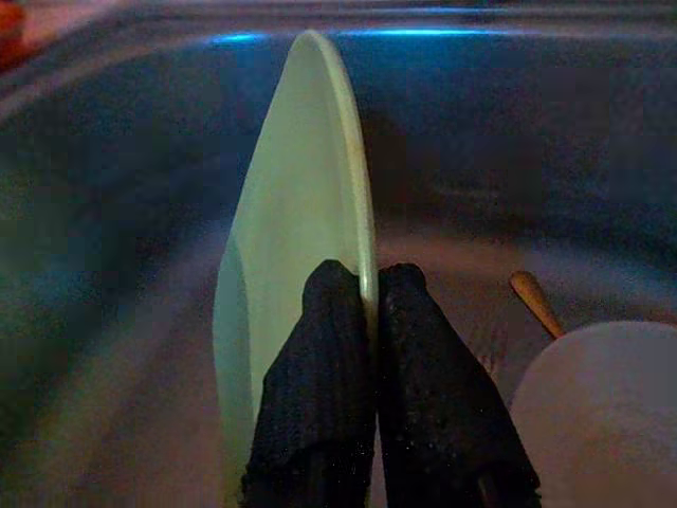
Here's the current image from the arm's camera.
<question>depth of the spot at (387, 465)
A. 5.6 inches
B. 8.0 inches
C. 2.7 inches
D. 3.9 inches</question>
<answer>C</answer>
<question>What distance separates the spot at (184, 149) from the camera?
A. 11.6 inches
B. 6.7 inches
C. 19.9 inches</question>
<answer>A</answer>
<question>Range to the spot at (529, 340)?
A. 11.6 inches
B. 16.3 inches</question>
<answer>A</answer>
<question>How far does the camera sit from the spot at (329, 44)?
A. 1.0 inches
B. 4.8 inches
C. 2.2 inches</question>
<answer>B</answer>
<question>Give the depth of the spot at (613, 276) relative to the camera.
A. 53.7 inches
B. 5.5 inches
C. 25.1 inches
D. 11.7 inches</question>
<answer>D</answer>
<question>Work out how far the spot at (103, 312) is from the camera's viewpoint.
A. 5.9 inches
B. 11.0 inches</question>
<answer>B</answer>
<question>The spot at (184, 149) and the spot at (495, 431): distance?
A. 11.2 inches
B. 19.3 inches</question>
<answer>A</answer>
